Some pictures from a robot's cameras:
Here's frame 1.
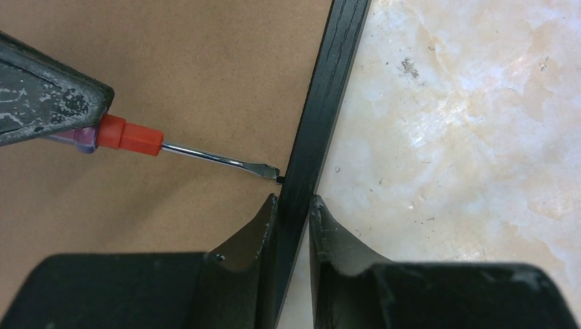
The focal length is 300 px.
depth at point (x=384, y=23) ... 143 mm
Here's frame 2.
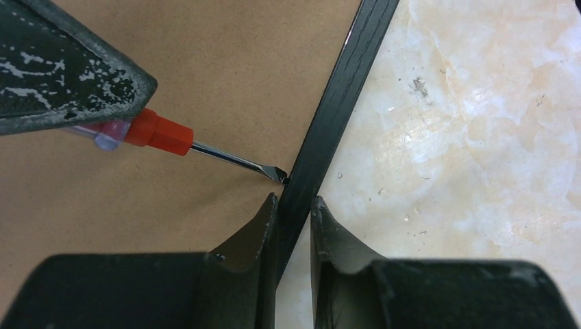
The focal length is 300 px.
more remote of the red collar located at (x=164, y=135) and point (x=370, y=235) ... point (x=370, y=235)
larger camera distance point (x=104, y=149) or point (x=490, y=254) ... point (x=490, y=254)
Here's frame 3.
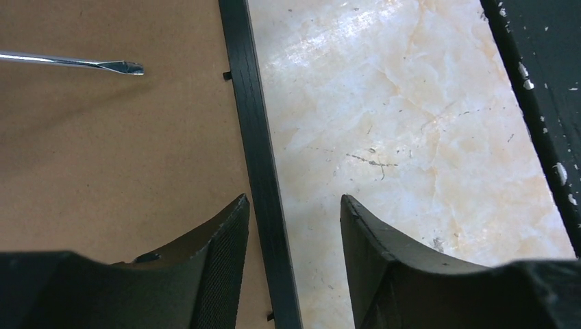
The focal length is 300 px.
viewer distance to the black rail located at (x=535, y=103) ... 179 mm
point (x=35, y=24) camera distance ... 180 mm
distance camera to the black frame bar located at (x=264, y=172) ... 178 mm
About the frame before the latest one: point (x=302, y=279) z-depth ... 165 mm
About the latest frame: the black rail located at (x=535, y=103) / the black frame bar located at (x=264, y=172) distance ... 171 mm
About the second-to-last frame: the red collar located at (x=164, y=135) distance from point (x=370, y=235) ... 114 mm
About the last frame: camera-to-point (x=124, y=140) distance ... 179 mm
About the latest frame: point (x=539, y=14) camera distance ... 173 mm
